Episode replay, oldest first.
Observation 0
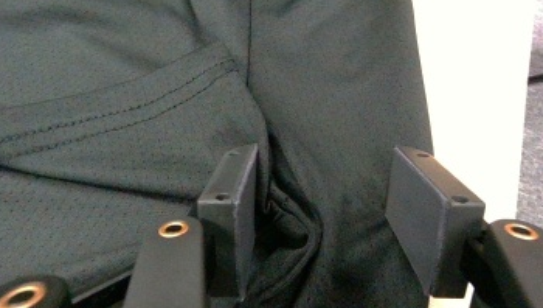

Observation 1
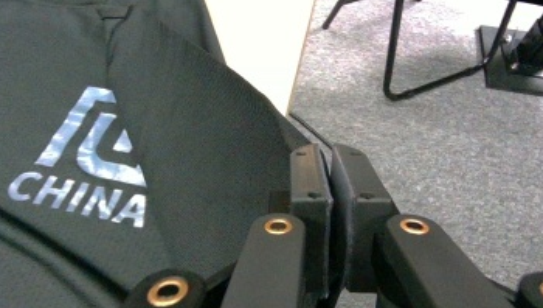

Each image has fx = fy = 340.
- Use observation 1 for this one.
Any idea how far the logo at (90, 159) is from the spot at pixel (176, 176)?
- ~5.1 centimeters
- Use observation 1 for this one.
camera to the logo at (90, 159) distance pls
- ~19.3 centimeters
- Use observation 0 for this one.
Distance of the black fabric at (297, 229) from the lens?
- ~10.0 centimeters
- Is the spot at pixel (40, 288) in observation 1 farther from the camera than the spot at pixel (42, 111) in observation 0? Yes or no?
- Yes
